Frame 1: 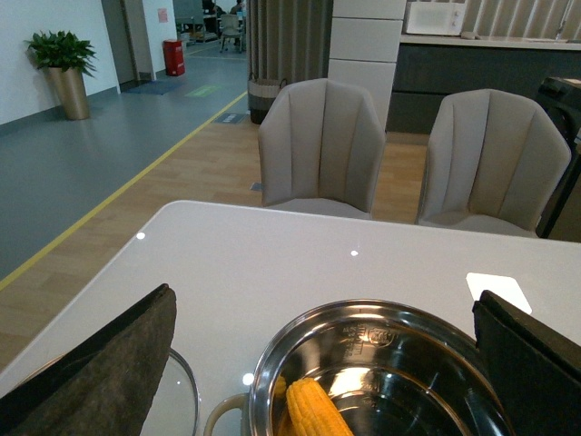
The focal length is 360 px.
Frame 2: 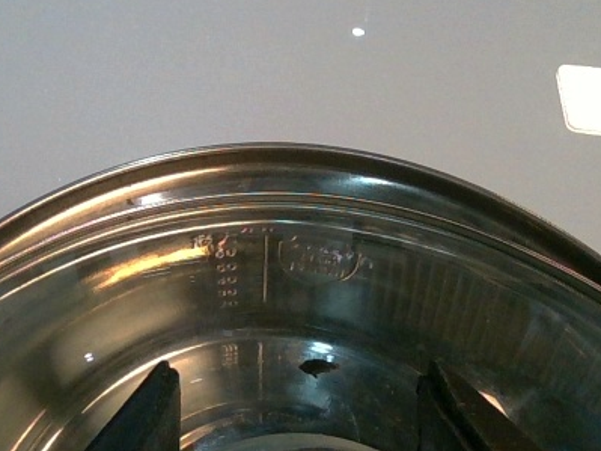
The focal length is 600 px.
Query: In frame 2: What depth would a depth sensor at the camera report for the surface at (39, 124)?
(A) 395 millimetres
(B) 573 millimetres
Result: (A)
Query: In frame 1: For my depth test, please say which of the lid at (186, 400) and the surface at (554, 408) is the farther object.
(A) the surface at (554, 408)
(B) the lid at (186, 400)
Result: (B)
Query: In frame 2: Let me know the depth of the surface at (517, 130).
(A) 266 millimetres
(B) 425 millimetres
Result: (B)
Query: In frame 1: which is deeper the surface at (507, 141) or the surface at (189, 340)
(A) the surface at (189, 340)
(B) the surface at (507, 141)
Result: (B)
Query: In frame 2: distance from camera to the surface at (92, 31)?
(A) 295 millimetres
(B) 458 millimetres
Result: (B)
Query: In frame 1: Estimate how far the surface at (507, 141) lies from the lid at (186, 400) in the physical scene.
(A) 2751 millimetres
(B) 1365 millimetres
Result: (B)
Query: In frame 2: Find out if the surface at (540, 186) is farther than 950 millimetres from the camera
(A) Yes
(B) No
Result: (B)
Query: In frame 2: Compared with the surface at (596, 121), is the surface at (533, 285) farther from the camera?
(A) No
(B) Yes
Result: (A)
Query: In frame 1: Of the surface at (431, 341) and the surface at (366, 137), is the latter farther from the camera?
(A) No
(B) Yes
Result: (B)
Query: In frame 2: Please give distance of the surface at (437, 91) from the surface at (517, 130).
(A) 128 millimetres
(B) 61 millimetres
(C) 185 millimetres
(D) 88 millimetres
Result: (B)
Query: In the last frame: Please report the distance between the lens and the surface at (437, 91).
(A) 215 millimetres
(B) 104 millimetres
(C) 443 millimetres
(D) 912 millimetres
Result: (C)
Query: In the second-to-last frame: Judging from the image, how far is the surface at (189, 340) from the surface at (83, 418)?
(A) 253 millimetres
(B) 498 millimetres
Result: (B)
